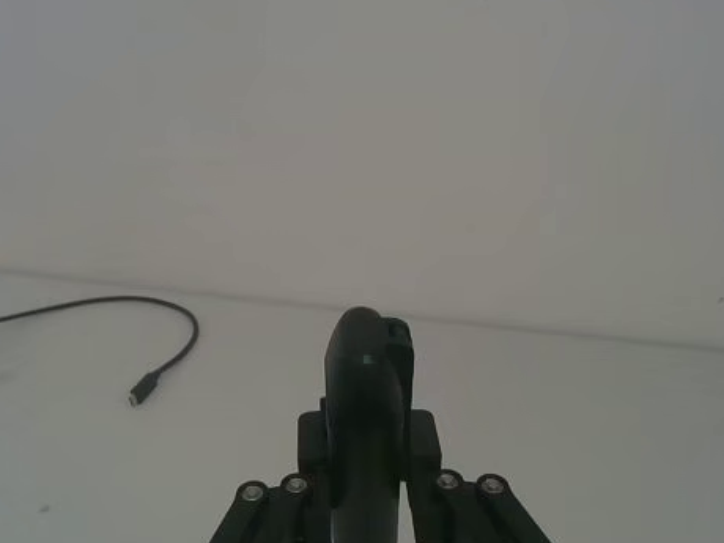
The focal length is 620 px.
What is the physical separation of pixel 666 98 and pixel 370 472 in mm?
473

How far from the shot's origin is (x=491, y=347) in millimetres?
563

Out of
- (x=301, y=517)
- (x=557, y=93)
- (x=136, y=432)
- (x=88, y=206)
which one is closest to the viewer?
(x=301, y=517)

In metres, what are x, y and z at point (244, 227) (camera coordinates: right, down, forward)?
(-0.118, -0.044, 0.620)

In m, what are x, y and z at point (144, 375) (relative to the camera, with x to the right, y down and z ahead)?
(-0.175, 0.083, 0.486)

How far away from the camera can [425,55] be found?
529 millimetres

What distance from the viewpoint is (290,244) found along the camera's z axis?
0.621 metres

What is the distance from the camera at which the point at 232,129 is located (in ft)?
1.903

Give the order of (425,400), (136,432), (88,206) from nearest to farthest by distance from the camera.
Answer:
(136,432), (425,400), (88,206)

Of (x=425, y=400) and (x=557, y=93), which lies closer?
(x=425, y=400)

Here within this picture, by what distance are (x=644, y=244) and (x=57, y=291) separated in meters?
0.577

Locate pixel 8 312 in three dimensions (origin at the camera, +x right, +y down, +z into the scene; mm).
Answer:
(-339, 39, 577)

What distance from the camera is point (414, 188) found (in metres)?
0.577

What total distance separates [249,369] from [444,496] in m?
0.373

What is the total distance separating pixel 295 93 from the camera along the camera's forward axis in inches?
21.97

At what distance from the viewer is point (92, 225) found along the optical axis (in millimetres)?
650

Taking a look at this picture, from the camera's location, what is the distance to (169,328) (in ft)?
1.845

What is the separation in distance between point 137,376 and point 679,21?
50.4cm

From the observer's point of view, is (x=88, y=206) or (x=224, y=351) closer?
(x=224, y=351)

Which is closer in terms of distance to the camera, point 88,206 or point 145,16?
point 145,16

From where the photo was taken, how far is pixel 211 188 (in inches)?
23.96

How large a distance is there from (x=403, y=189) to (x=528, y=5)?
0.180 m

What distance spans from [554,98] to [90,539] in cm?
47.0
